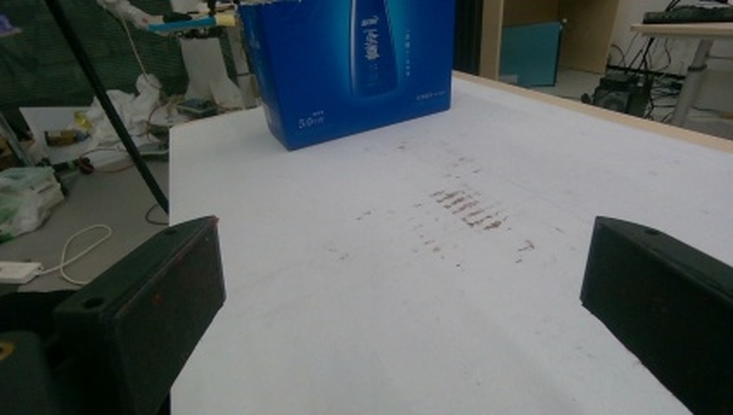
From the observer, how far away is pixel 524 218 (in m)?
0.315

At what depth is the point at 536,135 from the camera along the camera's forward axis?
45.7 cm

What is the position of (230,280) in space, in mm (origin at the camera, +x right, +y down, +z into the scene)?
(-107, 58, 299)

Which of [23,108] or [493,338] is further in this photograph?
[23,108]

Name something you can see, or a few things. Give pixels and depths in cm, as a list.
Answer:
- box [346, 59]: 47.7 cm

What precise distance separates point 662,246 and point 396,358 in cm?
17.1

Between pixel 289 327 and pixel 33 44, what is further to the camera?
pixel 33 44

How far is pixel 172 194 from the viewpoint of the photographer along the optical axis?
0.448m

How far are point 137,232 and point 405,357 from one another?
1.918 m

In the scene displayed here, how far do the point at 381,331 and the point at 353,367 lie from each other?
0.029m

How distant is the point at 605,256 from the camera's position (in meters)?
0.083

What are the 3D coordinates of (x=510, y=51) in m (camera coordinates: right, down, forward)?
(1.171, -1.270, 3.011)

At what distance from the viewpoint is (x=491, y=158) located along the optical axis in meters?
0.418

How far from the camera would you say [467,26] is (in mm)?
1715

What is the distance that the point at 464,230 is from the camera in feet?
1.019

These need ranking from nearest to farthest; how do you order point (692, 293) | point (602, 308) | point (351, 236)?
point (692, 293) → point (602, 308) → point (351, 236)

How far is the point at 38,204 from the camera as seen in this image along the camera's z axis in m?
2.092

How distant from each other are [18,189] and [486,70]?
2.881 metres
